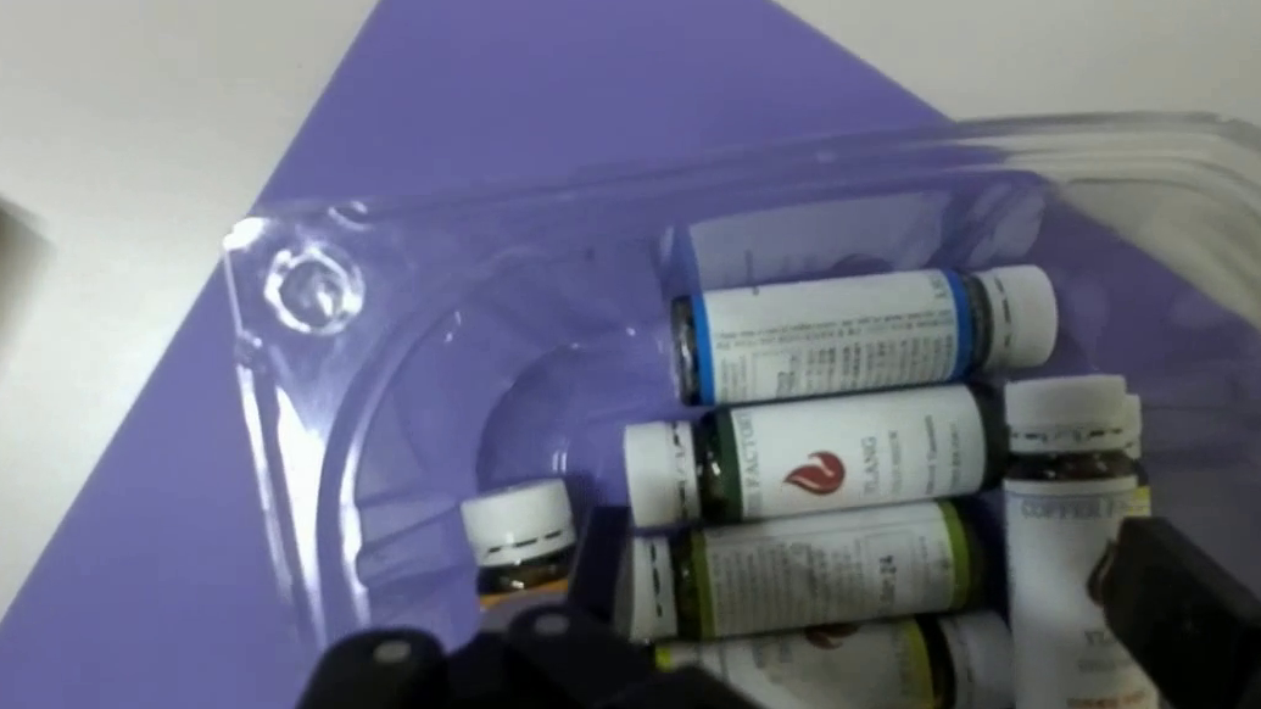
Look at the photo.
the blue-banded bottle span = 8.0 cm
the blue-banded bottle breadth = 2.4 cm
